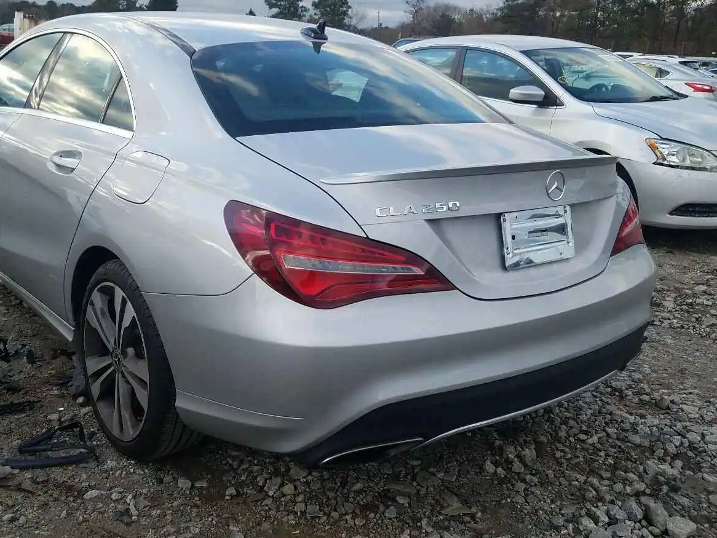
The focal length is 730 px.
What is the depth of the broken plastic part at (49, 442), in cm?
274.4
